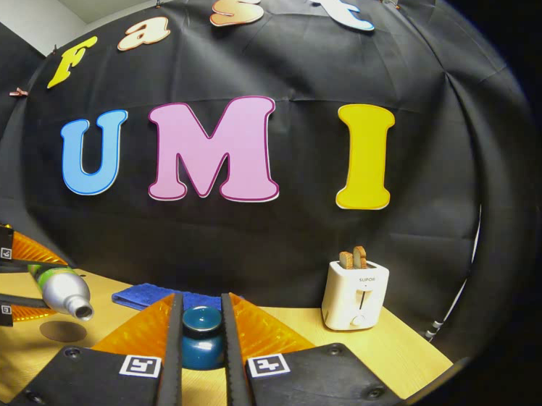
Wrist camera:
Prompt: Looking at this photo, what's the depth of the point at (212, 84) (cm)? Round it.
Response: ~62 cm

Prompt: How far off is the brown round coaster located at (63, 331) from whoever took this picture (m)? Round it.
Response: ~0.26 m

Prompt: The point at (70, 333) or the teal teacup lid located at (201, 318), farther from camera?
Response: the point at (70, 333)

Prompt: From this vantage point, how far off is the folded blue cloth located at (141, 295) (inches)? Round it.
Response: ~22 in

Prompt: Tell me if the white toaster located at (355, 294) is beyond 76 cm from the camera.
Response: no

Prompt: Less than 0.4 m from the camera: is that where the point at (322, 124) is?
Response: no

